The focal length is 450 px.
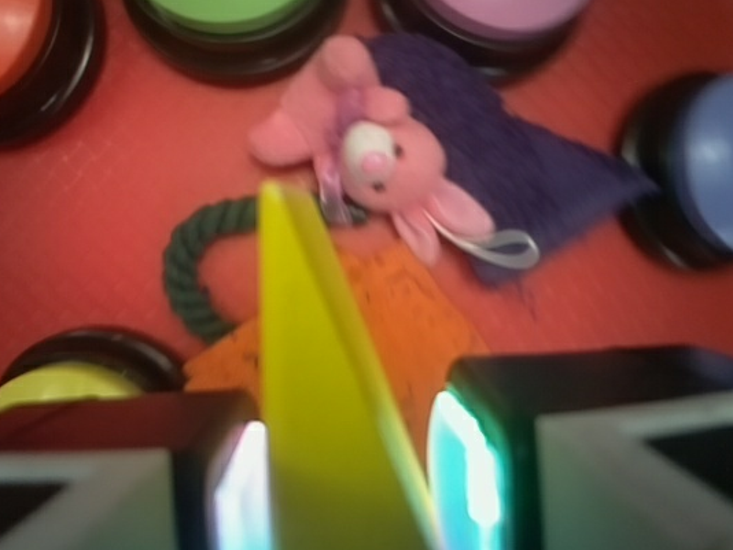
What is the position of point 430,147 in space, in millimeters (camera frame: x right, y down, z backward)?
(21, -43, -150)

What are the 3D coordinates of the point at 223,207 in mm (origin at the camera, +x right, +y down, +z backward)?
(-52, -24, -163)

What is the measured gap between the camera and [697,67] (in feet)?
0.63

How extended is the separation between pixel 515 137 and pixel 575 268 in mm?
64

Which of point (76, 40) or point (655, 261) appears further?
point (655, 261)

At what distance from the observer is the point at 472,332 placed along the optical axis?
174 mm

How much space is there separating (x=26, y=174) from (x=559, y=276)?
215 millimetres

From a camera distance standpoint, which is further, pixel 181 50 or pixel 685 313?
pixel 685 313

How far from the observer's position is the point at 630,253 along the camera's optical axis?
7.56 inches

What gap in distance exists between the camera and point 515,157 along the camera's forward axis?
163 millimetres

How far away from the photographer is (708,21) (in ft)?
0.63

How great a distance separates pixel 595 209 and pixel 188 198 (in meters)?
0.15

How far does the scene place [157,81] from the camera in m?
0.17

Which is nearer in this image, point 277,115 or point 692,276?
point 277,115

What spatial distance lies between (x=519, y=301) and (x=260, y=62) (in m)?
0.14

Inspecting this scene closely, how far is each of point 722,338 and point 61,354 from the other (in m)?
0.28

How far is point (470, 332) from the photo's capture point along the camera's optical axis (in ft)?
0.57

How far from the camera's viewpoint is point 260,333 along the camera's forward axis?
0.517ft

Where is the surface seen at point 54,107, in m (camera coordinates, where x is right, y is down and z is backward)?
(-0.113, -0.061, -0.153)

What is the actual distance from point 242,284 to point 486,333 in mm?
99

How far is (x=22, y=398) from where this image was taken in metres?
0.14
